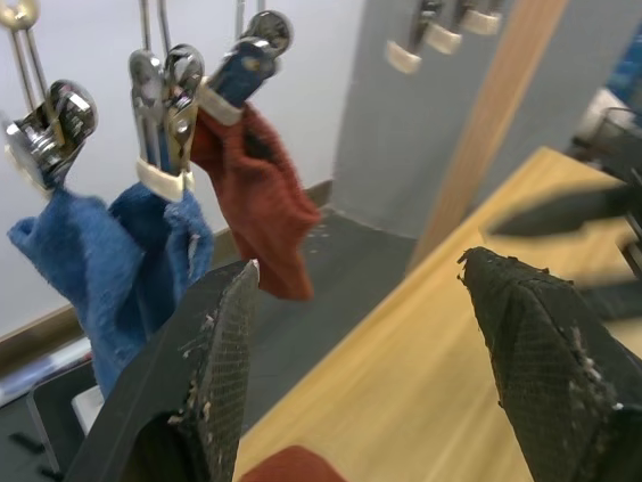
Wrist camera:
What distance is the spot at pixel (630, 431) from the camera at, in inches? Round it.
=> 2 in
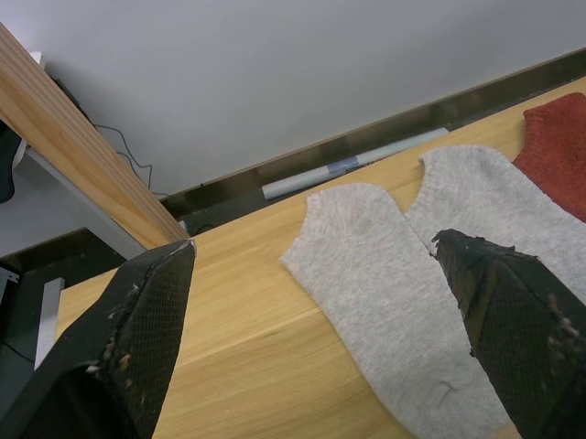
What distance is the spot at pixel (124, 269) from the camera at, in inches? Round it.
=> 3 in
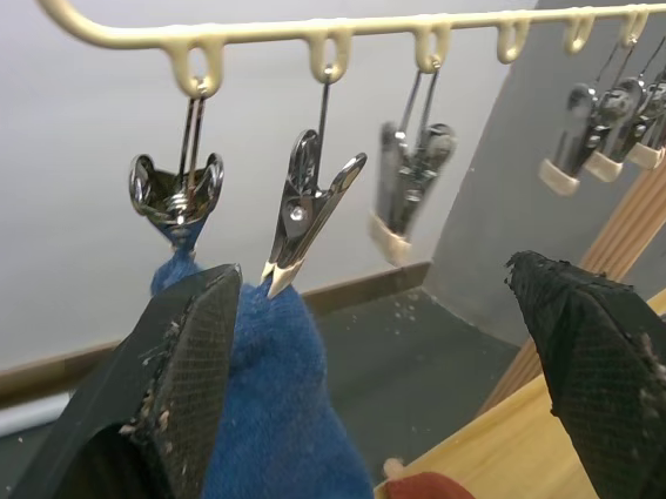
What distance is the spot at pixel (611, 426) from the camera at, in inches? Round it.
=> 3 in
